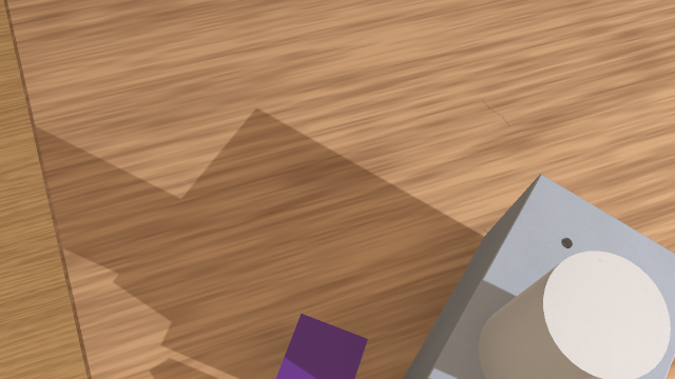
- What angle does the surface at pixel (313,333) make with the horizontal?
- 0 deg
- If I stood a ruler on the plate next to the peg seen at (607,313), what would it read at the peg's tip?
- 5.9 cm
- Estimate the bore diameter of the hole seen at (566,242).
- 0.4 cm
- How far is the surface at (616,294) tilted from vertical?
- 90 deg
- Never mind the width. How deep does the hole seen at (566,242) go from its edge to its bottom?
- 0.5 cm
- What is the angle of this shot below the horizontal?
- 65 deg
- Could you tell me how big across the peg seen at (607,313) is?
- 3.7 cm
